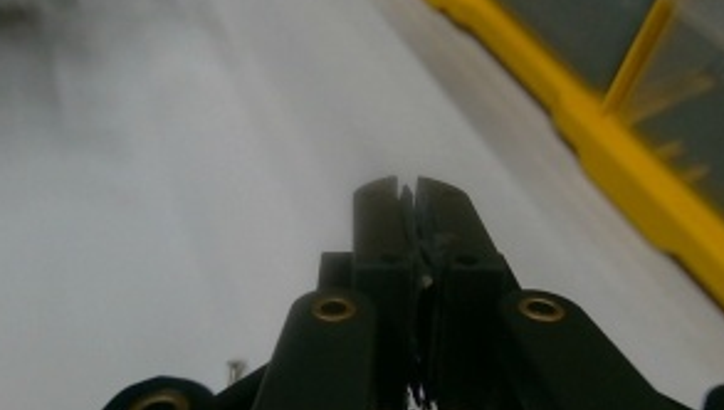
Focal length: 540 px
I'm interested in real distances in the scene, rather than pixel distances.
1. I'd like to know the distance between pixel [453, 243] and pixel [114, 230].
0.199 metres.
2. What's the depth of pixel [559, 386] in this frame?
0.059 metres.
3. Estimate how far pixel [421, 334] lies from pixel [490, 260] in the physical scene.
0.016 metres.
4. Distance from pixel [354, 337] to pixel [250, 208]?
0.187 metres.
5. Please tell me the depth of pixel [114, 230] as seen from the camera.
0.240 metres.
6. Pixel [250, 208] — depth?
0.248 metres.
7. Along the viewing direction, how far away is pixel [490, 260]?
0.081 metres.
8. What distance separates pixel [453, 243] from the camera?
0.086 metres.
